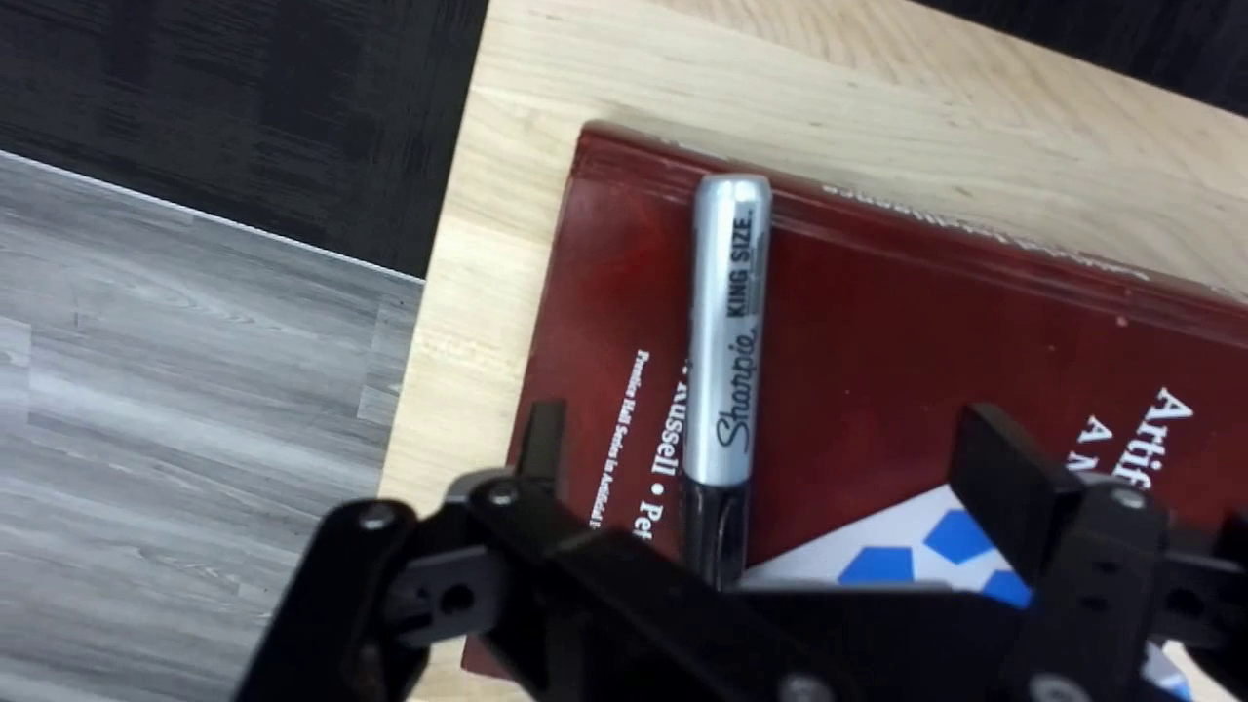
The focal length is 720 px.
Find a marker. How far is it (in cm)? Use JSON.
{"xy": [734, 193], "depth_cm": 19.1}
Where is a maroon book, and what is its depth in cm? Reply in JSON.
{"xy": [938, 313], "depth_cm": 21.5}
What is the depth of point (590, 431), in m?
0.233
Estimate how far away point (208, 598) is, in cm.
135.0
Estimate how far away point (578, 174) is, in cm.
20.5
